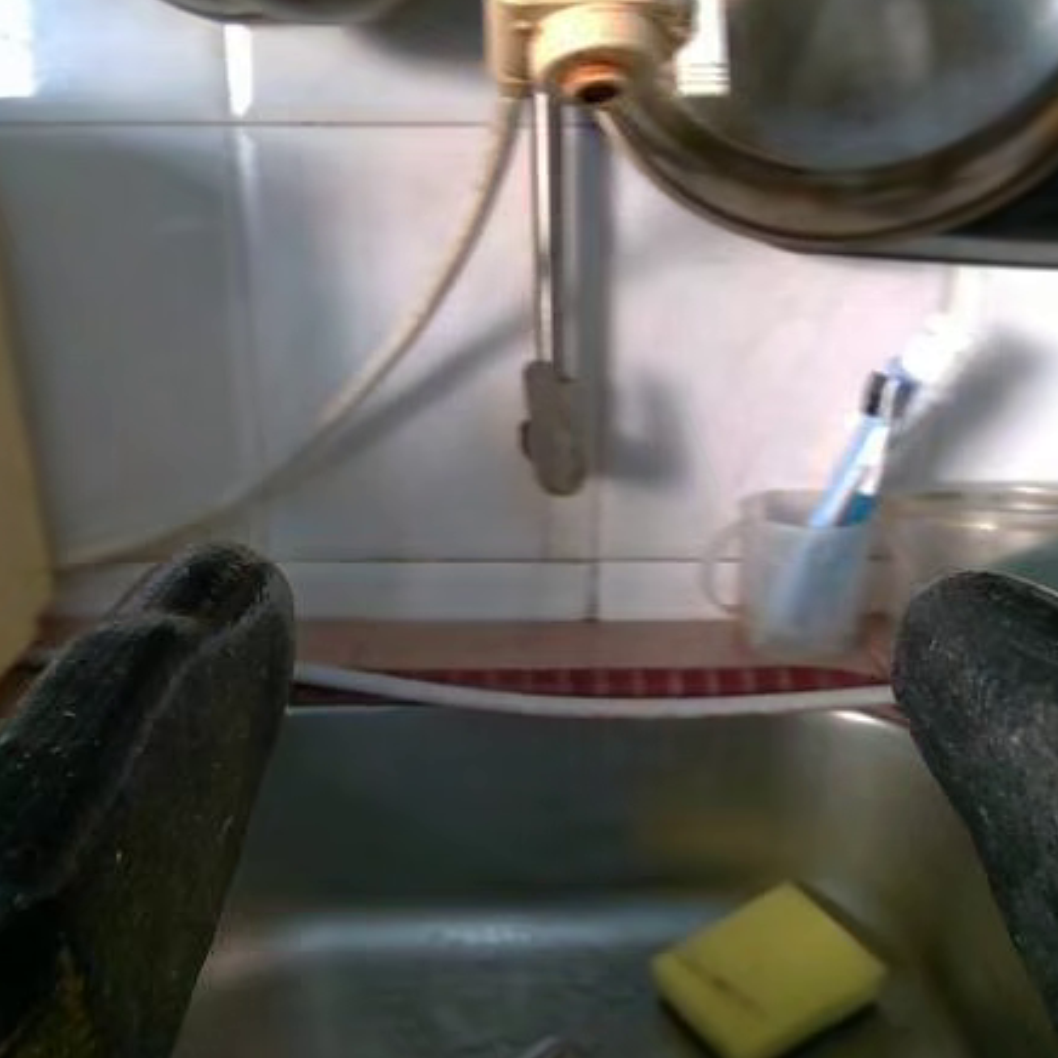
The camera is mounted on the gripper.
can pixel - can't see any can
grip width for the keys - not found
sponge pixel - (770, 976)
